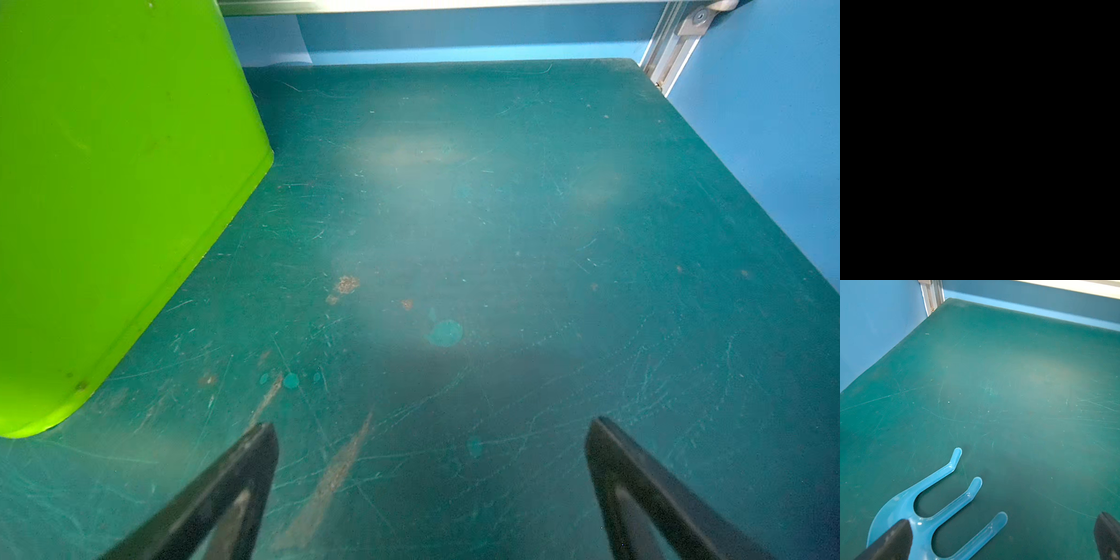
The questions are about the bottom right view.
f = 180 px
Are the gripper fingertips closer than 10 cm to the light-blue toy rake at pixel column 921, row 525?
Yes.
